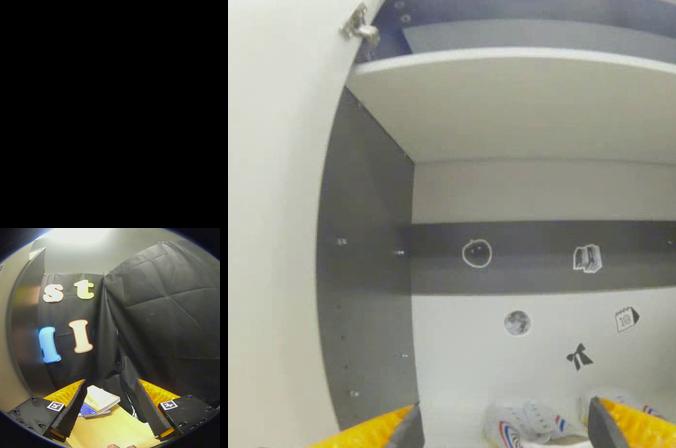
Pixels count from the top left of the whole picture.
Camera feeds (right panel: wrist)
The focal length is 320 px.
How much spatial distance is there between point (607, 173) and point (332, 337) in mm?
475

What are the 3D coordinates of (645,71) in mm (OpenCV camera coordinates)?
(171, -172, 217)

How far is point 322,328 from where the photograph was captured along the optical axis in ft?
0.743

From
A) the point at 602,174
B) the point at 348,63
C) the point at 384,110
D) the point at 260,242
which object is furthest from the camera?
the point at 602,174

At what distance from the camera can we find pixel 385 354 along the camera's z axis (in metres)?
0.348

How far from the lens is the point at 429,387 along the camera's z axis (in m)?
0.449

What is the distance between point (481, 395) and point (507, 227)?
1.037 ft

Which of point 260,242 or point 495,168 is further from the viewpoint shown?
point 495,168

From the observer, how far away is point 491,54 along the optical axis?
237 mm

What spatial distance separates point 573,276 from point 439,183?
0.896 feet

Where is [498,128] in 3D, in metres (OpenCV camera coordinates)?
(0.056, -0.142, 0.385)

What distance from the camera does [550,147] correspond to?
43.5 centimetres

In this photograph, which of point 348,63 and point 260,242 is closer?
point 260,242

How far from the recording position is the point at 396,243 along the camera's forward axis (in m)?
0.431

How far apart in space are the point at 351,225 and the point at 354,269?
50mm

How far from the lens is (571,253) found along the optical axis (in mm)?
451

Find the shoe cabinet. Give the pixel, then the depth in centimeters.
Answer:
[561,96], 29.1 centimeters

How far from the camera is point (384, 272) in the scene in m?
0.380
